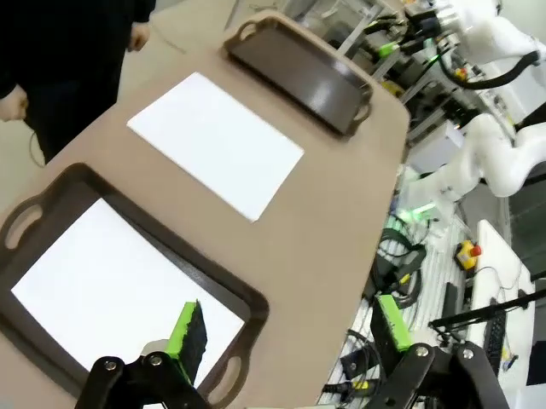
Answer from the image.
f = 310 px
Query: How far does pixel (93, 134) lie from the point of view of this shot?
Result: 474 millimetres from the camera.
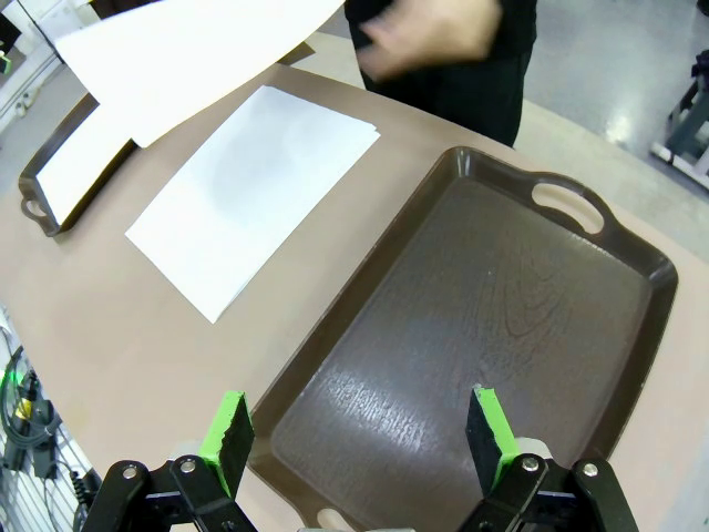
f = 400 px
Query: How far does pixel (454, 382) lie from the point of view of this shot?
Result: 340 millimetres from the camera.
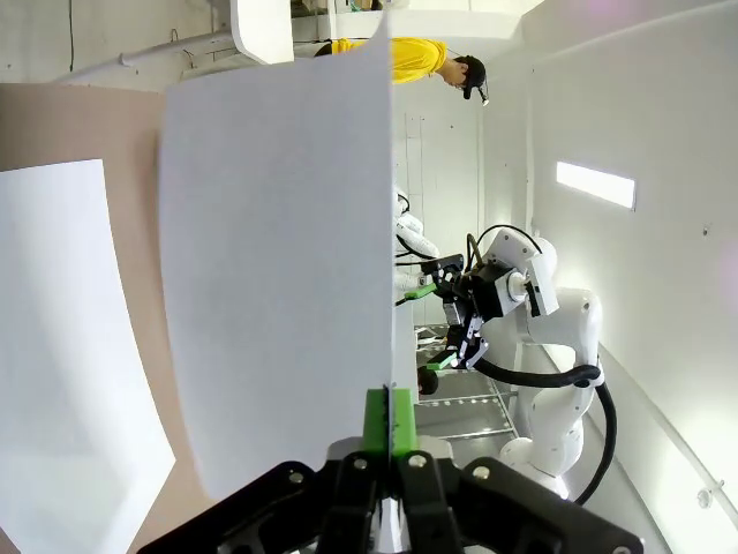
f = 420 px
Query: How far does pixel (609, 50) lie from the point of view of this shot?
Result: 2117 millimetres from the camera.
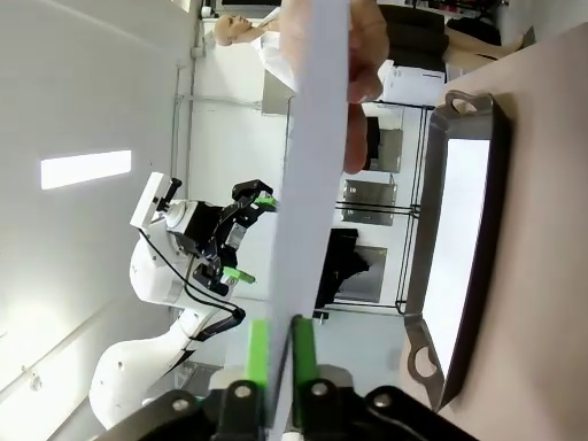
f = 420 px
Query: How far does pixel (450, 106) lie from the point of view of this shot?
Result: 565 millimetres from the camera.
